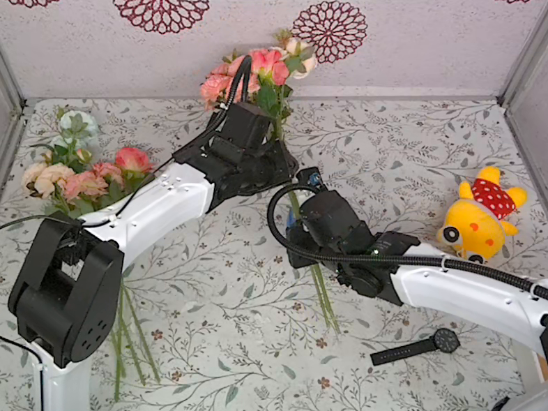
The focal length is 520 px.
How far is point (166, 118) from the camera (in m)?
1.206
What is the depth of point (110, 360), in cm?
85.8
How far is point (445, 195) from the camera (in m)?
1.063
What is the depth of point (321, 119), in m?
1.205
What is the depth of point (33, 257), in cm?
51.8
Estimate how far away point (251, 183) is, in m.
0.779
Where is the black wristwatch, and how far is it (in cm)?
(445, 340), 87.3 cm
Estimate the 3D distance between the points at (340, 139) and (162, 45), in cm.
45.2
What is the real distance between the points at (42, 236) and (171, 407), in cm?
44.2
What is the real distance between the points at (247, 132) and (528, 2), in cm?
75.7
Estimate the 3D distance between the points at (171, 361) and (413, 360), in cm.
40.2
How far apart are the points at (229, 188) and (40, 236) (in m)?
0.254
